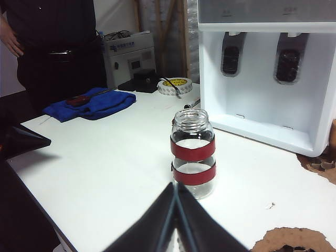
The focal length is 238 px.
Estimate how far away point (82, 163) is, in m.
0.467
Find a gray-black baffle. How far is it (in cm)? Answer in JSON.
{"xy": [231, 52], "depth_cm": 44.2}
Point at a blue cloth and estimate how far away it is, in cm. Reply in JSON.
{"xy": [90, 103], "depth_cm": 70.4}
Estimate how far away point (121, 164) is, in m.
0.453
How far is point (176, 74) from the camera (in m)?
2.538
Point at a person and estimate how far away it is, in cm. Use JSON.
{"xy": [53, 42], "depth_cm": 84.3}
